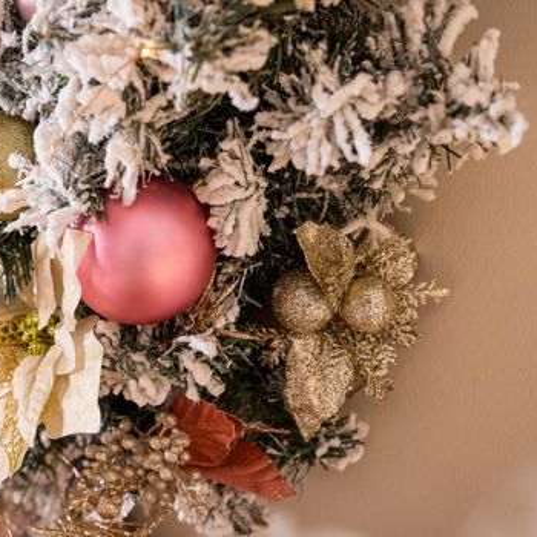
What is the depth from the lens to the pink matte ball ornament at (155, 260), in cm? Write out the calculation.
Edge pixels: (153, 178), (152, 324)
True size across the view ≈ 10.4 cm
Size in pixels = sqrt((153 - 152)^2 + (324 - 178)^2) = 146 px
Focal length ≈ 770 px
Distance = focal length * true size / size in pixels = 770 * 10.4 / 146 = 54.8 cm
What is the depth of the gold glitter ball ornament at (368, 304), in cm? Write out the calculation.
Edge pixels: (340, 306), (398, 305)
True size across the view ≈ 4.5 cm
Size in pixels = sqrt((398 - 340)^2 + (306 - 305)^2) = 58 px
Distance = focal length * true size / size in pixels = 770 * 4.5 / 58 = 59.7 cm
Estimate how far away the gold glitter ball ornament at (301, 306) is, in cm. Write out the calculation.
Edge pixels: (301, 270), (301, 334)
True size across the view ≈ 5.2 cm
Size in pixels = 334 - 270 = 64 px
Distance = focal length * true size / size in pixels = 770 * 5.2 / 64 = 62.6 cm
